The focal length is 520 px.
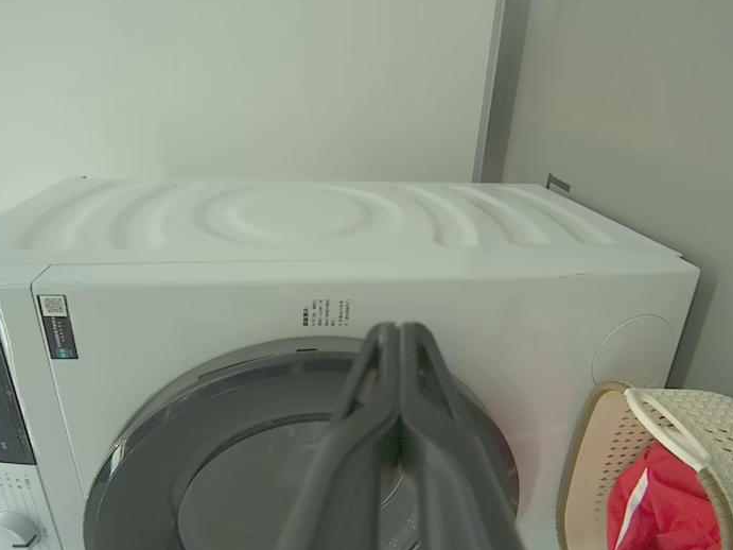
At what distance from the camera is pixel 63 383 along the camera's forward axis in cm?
40.8

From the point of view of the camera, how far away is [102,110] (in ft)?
2.854

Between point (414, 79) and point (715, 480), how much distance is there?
2.362 ft

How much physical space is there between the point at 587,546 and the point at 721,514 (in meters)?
0.247

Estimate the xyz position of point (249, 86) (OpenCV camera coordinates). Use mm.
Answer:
(-193, -309, 871)

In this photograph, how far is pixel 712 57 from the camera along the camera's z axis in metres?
0.467

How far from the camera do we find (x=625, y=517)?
49.9 centimetres

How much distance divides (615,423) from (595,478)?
0.243 ft

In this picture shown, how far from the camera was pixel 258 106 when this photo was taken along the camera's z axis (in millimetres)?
878

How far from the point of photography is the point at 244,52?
0.842m

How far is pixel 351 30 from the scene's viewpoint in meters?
0.828

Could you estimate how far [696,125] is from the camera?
0.486 meters

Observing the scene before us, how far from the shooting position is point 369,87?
0.868 metres

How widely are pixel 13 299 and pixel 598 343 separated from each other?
0.492 m

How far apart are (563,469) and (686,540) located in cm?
12.2

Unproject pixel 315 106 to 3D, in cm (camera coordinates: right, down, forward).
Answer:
(-8.6, -27.9, 87.8)

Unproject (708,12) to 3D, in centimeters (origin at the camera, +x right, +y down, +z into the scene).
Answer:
(31.5, -24.3, 47.3)

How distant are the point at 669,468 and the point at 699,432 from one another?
0.363 feet
